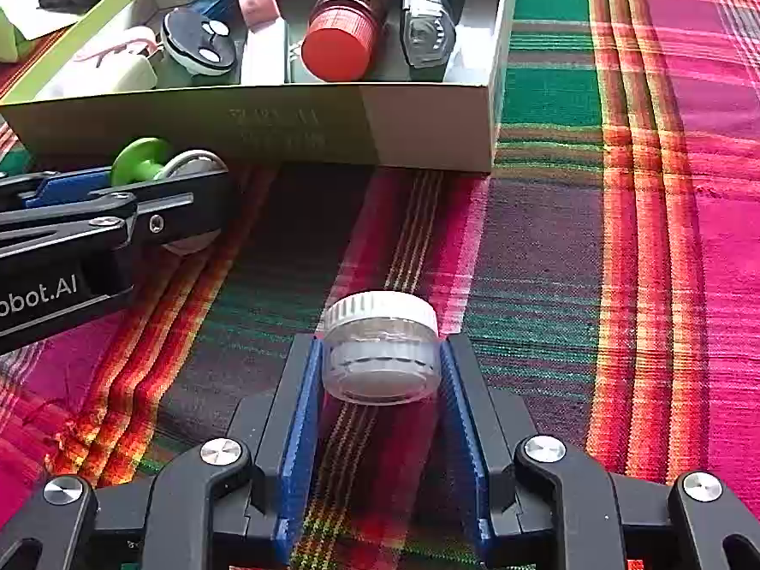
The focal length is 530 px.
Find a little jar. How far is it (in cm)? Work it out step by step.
Location: (380, 337)
Opposite edges: (377, 291), (382, 405)
Span in the image = sqrt((382 - 377)^2 + (405 - 291)^2) = 114 px
Real span ≈ 2.6 cm
Depth = focal length * real span / span in the image = 530 * 2.6 / 114 = 12.1 cm
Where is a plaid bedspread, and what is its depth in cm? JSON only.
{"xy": [742, 248], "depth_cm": 12.9}
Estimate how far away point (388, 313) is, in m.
0.114
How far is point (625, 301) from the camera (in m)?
0.129
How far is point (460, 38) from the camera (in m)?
0.219
